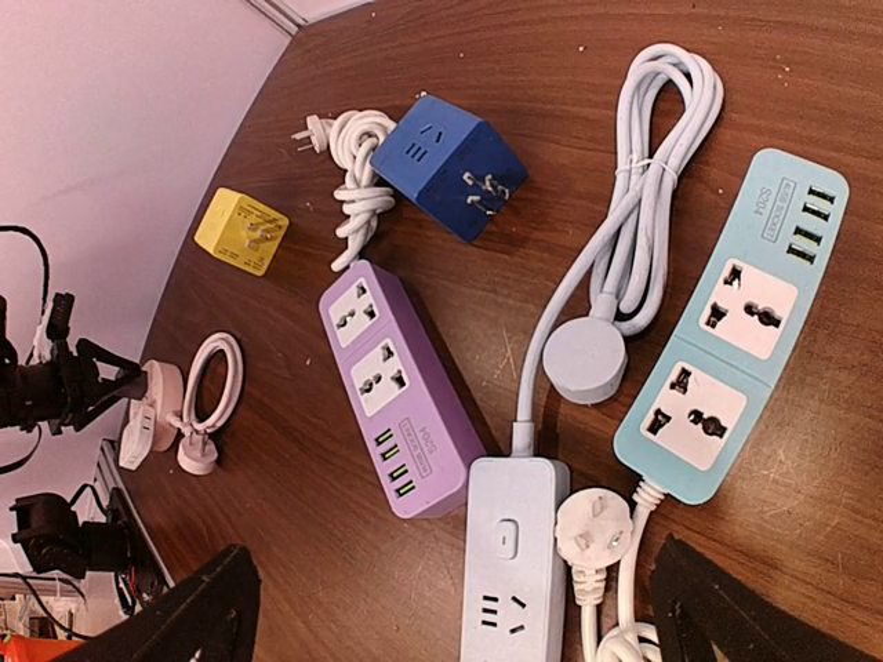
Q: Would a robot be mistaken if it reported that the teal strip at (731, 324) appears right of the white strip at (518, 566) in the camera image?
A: no
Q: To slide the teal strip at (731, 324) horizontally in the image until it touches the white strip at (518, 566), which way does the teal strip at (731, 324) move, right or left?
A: left
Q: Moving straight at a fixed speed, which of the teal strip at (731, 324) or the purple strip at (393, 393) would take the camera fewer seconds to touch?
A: the teal strip
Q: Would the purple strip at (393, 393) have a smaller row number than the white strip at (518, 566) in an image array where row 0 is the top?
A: yes
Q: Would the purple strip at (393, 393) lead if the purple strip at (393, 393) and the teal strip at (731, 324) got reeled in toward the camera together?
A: no
